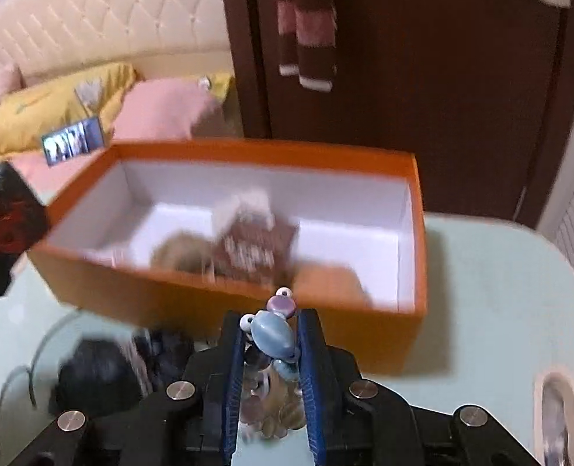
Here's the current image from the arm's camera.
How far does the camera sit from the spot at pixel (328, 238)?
Roughly 27.3cm
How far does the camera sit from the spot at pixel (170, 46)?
Roughly 80.7cm
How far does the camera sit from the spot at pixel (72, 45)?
Roughly 87.4cm
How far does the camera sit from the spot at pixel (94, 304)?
Roughly 21.3cm
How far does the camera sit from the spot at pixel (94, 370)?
Roughly 14.3cm
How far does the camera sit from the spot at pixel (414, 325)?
Roughly 14.7cm
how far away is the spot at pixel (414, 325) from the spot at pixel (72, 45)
Roughly 120.7cm
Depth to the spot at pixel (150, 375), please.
Roughly 15.5cm
